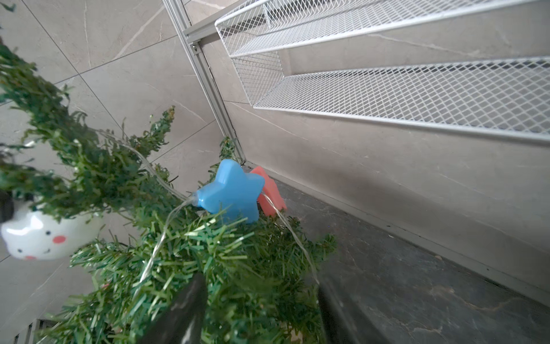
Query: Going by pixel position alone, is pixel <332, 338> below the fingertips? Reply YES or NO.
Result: YES.
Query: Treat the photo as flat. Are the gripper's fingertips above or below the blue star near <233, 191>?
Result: Below.
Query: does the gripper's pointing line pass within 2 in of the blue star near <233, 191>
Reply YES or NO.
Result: YES.
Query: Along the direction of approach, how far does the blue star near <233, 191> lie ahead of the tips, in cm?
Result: 6.0
